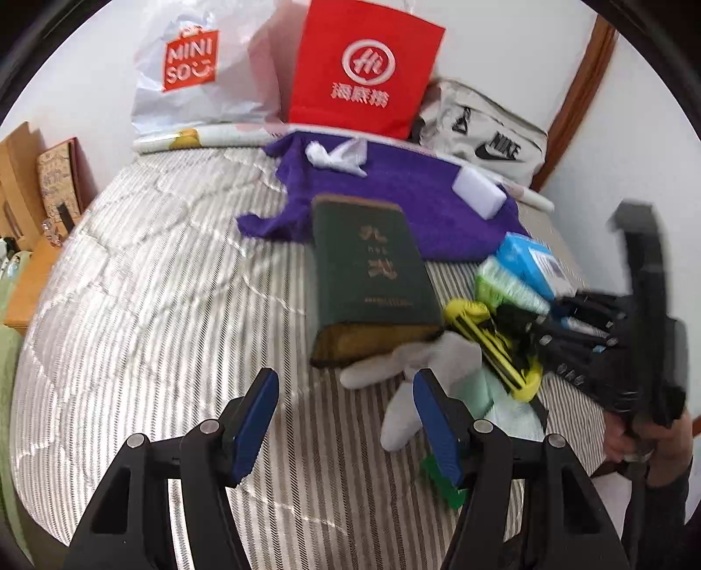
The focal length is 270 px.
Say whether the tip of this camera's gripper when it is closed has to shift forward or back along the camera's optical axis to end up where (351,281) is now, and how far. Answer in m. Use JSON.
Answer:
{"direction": "forward", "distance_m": 0.026}

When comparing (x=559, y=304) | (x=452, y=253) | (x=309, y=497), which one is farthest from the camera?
(x=452, y=253)

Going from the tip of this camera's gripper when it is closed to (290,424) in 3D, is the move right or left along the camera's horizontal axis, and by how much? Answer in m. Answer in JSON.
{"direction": "left", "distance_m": 0.036}

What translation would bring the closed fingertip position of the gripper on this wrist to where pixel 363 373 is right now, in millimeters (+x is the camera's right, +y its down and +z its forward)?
(12, 12, 46)

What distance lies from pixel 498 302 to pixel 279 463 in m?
0.209

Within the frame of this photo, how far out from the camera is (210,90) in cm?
25.3

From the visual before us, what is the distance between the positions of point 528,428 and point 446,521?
0.120m

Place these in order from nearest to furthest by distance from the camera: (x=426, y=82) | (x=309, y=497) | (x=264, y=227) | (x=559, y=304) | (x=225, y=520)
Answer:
1. (x=225, y=520)
2. (x=309, y=497)
3. (x=559, y=304)
4. (x=264, y=227)
5. (x=426, y=82)

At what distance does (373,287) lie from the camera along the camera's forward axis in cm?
15.7

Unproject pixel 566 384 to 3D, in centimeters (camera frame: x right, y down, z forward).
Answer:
(26.7, 9.6, 23.4)

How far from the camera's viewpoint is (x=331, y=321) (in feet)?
0.462

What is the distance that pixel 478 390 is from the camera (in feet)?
0.619

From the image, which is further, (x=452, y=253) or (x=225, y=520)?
(x=452, y=253)

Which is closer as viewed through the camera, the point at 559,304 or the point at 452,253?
the point at 559,304

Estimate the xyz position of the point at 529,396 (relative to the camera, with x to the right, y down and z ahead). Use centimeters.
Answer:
(14.3, 7.2, 16.6)

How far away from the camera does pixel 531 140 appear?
16.41 inches

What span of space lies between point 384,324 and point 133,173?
1.329ft

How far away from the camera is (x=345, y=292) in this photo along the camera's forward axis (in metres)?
0.151

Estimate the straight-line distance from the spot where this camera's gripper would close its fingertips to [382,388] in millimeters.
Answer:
70

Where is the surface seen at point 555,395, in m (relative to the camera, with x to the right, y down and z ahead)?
(0.236, 0.102, 0.222)

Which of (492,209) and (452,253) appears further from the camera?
(492,209)

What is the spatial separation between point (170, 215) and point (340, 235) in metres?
0.204

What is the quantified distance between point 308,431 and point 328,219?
146mm

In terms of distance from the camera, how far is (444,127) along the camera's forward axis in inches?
16.15

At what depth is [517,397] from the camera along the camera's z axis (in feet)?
0.562

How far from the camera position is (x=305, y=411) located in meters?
0.168

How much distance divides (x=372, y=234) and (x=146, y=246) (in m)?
0.218
